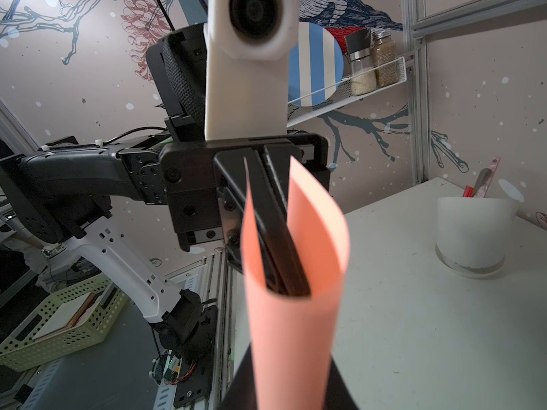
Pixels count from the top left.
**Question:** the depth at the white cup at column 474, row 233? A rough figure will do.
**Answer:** ~39 centimeters.

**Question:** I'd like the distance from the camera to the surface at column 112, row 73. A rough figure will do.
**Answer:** ~58 centimeters.

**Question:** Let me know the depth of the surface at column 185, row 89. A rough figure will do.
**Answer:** ~19 centimeters.

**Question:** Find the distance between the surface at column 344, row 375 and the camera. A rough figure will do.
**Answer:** ~39 centimeters.

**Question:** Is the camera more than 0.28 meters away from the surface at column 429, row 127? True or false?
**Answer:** True.

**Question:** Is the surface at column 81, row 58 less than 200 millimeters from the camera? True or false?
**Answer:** False.

